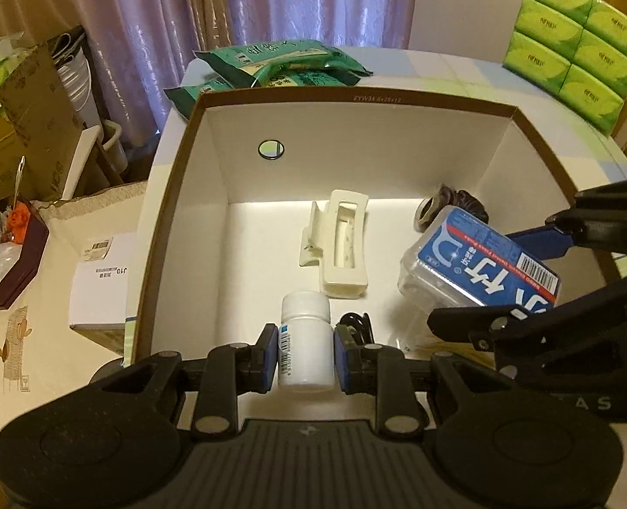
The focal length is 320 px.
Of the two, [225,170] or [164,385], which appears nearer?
[164,385]

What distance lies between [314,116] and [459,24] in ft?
3.268

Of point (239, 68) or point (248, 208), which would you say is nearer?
point (248, 208)

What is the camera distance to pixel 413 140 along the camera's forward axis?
0.234 metres

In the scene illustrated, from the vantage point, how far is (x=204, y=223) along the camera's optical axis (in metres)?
0.205

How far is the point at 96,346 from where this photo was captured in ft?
1.549

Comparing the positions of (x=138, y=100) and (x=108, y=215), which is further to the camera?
(x=138, y=100)

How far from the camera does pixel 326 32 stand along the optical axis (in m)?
1.147

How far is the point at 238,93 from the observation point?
0.632 feet

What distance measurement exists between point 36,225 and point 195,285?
0.722 meters

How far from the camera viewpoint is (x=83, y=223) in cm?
61.6

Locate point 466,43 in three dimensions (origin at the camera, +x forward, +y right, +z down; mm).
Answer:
(792, 493, -675)

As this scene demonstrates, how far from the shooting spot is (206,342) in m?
0.194

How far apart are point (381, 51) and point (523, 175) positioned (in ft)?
1.327

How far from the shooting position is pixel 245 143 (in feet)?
0.752

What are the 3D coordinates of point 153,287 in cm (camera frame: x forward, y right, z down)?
(12.3, -6.7, 1.4)

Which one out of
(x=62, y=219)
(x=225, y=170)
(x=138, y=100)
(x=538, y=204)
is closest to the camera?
(x=538, y=204)

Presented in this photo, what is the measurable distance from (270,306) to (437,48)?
1205 millimetres

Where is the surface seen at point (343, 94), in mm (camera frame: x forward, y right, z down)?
(200, 21, -108)

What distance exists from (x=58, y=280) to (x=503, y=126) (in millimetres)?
794

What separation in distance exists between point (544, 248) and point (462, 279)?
2.66 inches

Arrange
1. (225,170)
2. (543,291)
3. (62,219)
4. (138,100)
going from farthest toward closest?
(138,100) > (62,219) > (225,170) > (543,291)

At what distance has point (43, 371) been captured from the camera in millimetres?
435
